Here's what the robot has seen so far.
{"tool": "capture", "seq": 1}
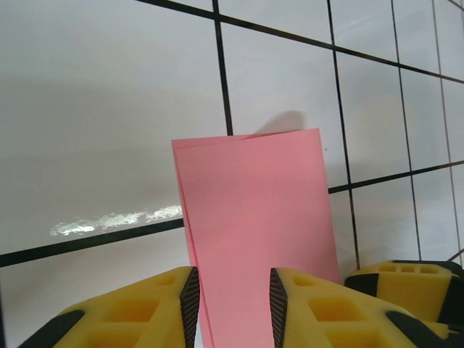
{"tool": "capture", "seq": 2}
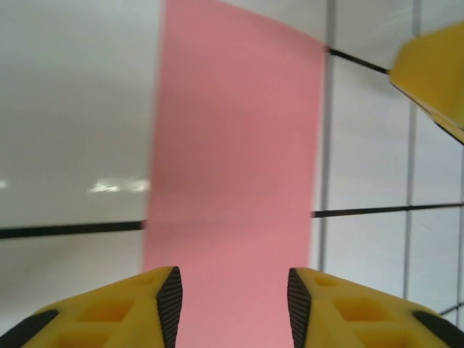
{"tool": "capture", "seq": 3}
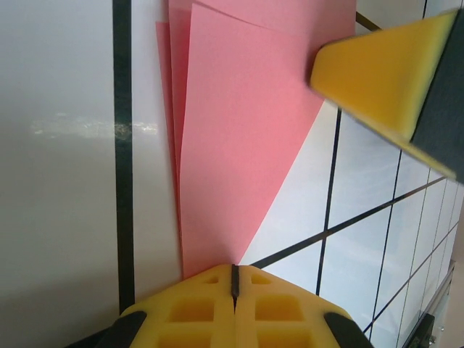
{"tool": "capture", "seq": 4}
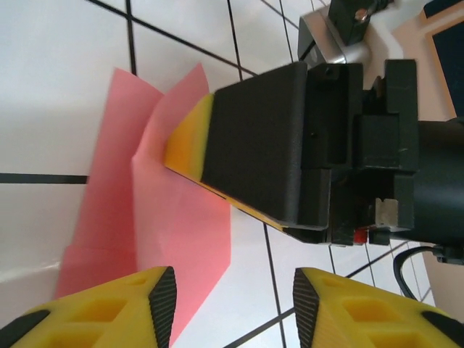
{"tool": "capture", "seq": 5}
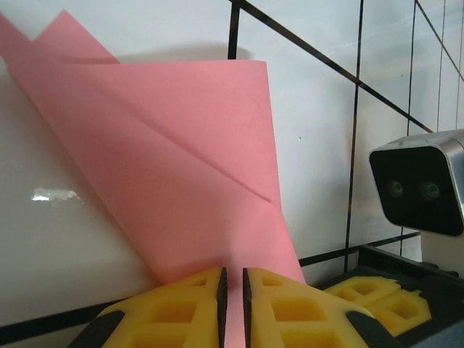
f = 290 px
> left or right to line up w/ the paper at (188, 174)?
Should be left.
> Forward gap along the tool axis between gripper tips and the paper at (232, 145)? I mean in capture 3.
Around 0.5 inches forward.
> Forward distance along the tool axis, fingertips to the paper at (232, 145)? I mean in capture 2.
2.5 inches forward.
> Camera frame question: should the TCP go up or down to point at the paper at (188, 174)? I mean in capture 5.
In the picture, up.
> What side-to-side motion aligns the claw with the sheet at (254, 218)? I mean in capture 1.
It's 0.4 inches right.
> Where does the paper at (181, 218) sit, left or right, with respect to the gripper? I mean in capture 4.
The paper at (181, 218)? left.
